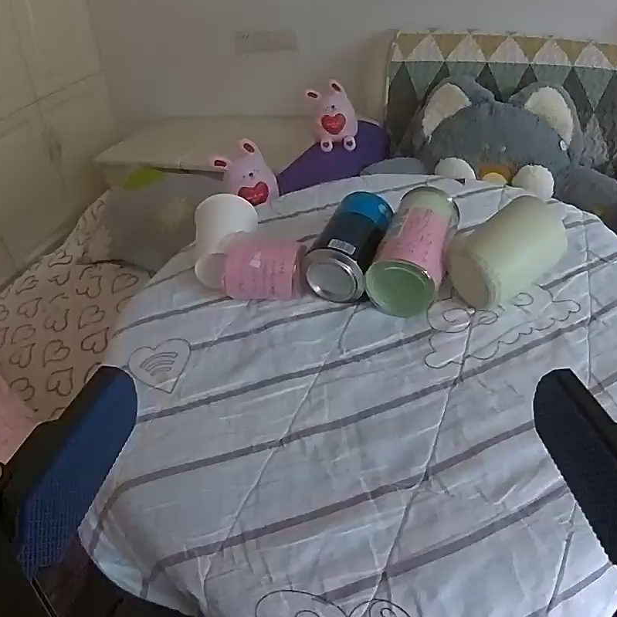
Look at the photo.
object width the pink cup near (257,268): 7.1cm
deeper object, the blue can near (339,257) vs the white paper cup near (223,215): the white paper cup
farther from lens, the pink cup near (257,268) or the striped white cover near (339,484): the pink cup
